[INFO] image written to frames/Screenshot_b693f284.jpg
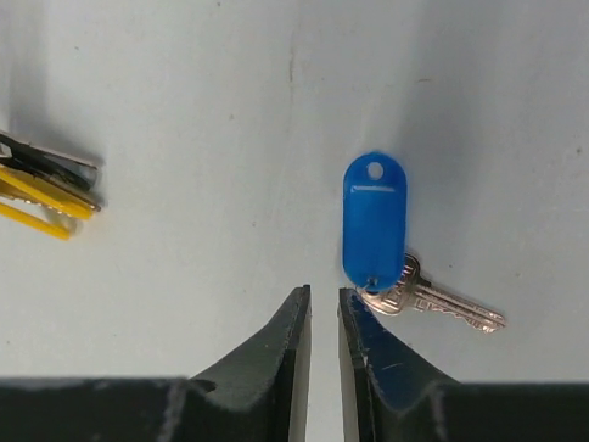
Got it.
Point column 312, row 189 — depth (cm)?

About 18 centimeters

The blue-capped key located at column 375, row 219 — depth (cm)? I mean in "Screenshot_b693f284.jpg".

About 17 centimeters

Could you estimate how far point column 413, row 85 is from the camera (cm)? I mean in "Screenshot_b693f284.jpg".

About 16 centimeters

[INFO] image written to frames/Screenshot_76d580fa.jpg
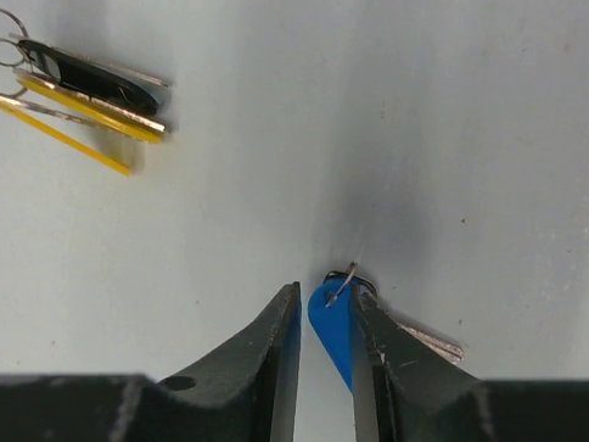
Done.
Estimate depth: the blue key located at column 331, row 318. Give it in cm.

About 16 centimeters

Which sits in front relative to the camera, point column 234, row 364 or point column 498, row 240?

Point column 234, row 364

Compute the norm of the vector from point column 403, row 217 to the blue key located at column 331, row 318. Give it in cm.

About 4 centimeters

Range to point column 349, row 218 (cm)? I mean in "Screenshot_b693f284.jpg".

About 17 centimeters

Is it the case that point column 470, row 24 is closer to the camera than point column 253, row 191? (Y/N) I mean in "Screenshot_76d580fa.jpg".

Y

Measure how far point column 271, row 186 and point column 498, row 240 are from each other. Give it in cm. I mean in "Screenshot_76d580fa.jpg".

About 8 centimeters

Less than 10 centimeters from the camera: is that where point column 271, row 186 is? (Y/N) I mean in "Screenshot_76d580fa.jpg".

N

